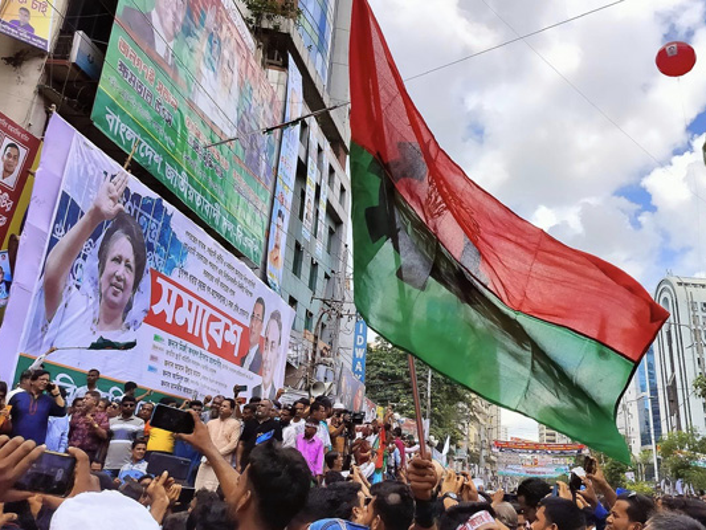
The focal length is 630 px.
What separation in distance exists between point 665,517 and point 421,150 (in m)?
2.64

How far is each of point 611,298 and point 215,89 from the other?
44.8 feet

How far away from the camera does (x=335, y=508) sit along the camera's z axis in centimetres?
317

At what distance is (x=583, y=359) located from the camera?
406cm

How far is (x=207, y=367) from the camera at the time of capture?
13986mm

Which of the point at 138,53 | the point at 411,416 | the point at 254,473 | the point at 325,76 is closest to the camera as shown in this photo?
the point at 254,473

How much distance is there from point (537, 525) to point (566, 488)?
44.5 inches

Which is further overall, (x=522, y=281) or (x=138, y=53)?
(x=138, y=53)

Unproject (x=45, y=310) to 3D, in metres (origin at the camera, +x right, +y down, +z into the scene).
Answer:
(-4.39, 0.65, 9.31)

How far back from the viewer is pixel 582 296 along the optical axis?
418 centimetres

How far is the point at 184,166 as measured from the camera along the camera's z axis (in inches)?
561

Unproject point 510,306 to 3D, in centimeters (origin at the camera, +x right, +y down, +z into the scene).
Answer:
(105, 28, 414)

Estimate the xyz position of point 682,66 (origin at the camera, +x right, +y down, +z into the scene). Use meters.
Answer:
(4.61, -2.77, 8.55)

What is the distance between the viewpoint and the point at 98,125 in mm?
11378

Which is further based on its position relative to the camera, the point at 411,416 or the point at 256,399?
the point at 411,416

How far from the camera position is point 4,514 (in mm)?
2068

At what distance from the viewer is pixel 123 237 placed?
444 inches

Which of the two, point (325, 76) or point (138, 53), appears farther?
point (325, 76)

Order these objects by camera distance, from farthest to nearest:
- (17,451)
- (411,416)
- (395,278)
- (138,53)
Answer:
(411,416) → (138,53) → (395,278) → (17,451)

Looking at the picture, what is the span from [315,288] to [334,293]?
8.65 feet

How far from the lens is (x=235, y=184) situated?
55.7 ft

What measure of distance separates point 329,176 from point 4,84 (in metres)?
21.1

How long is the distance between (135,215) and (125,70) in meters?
2.82
